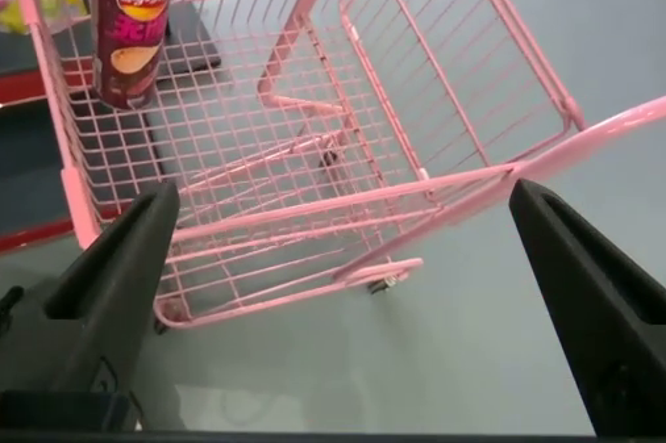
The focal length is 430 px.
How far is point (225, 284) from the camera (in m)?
1.005
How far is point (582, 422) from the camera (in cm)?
109.2
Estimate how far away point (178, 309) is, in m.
0.956
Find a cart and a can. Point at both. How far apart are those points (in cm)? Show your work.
Cart: at (248, 130), depth ≈ 110.2 cm
Can: at (130, 0), depth ≈ 35.4 cm
Difference across the image ≈ 3.7 cm
Depth difference = 110.2 − 35.4 = 74.8 cm
Straight-line distance = √(difference across the image² + depth difference²) = √(3.7² + 74.8²) = 74.9 cm
